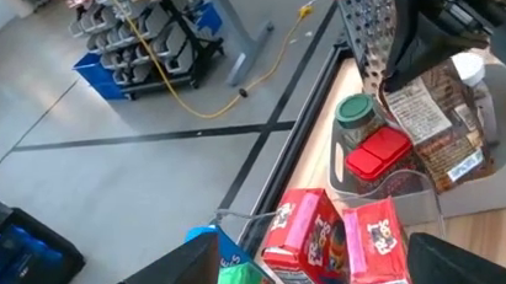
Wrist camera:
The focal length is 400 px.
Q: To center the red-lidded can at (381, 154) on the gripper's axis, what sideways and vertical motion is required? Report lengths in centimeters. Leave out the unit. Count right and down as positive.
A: (9.1, 5.4)
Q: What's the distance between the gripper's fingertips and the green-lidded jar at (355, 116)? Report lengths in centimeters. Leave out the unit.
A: 33.8
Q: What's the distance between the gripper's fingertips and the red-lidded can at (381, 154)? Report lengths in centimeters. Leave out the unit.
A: 31.5
